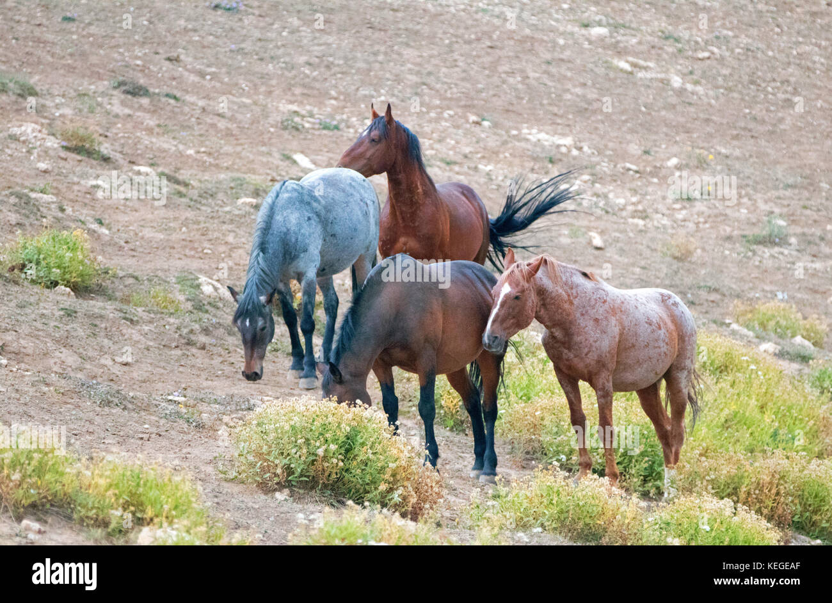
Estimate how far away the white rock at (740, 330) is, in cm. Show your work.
Opposite edges: (729, 325), (755, 338)
Actual size: about 40.7 cm
Size in pixels = sqrt((755 - 729)^2 + (338 - 325)^2) = 29 px
Focal length: about 1830 px
Distance = focal length * actual size / size in pixels = 1830 * 40.7 / 29 = 2568.3 cm
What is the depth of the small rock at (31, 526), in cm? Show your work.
Opposite edges: (19, 523), (45, 531)
Actual size: about 12.1 cm
Size in pixels = sqrt((45 - 19)^2 + (531 - 523)^2) = 27 px
Distance = focal length * actual size / size in pixels = 1830 * 12.1 / 27 = 820.1 cm
